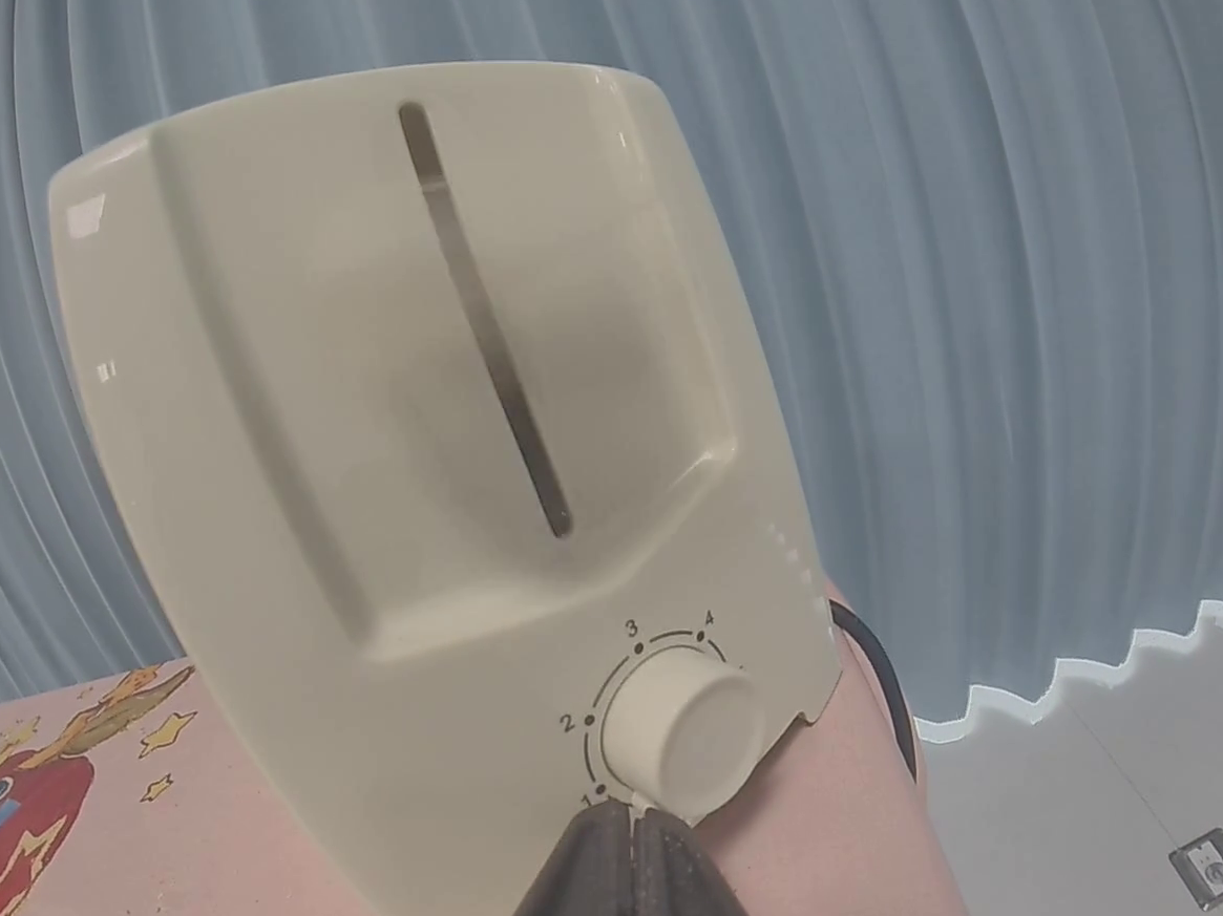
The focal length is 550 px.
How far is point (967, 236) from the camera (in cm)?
63.3
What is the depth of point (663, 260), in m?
0.094
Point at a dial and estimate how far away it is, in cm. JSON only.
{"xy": [688, 730], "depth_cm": 8.8}
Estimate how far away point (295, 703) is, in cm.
6.6
